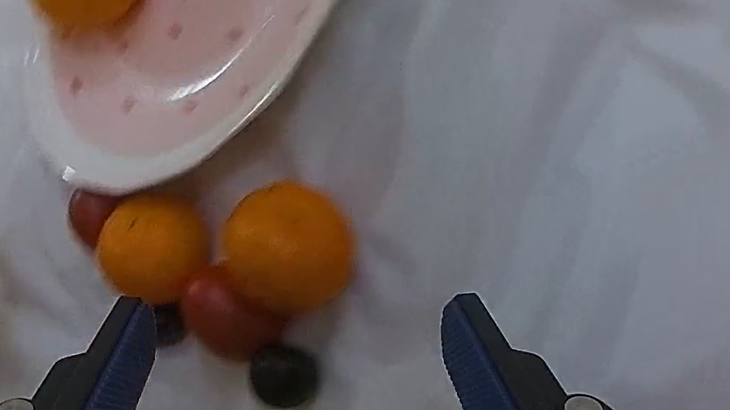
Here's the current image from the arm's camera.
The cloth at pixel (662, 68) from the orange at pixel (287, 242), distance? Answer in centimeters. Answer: 12.9 centimetres
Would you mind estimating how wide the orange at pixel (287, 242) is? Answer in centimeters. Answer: 4.1 centimetres
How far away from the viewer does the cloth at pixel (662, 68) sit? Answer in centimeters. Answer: 13.6 centimetres
